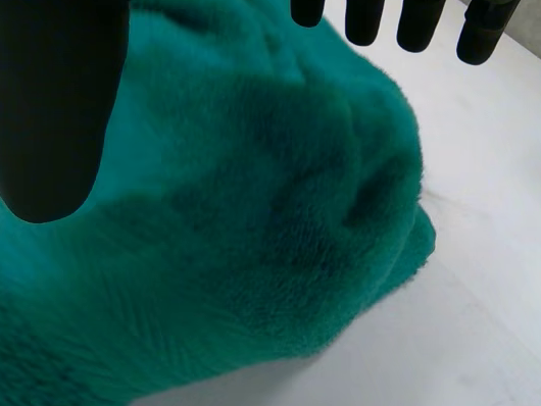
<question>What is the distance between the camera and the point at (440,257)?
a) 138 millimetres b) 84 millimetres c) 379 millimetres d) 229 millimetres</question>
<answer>d</answer>
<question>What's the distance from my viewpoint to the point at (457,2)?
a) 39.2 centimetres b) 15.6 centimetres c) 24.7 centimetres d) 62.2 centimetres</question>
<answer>d</answer>
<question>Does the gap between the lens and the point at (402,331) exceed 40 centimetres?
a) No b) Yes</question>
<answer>a</answer>
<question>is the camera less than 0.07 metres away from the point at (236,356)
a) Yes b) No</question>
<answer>b</answer>
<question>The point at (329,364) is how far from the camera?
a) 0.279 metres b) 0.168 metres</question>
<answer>b</answer>
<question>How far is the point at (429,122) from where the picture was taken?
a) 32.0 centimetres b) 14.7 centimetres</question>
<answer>a</answer>
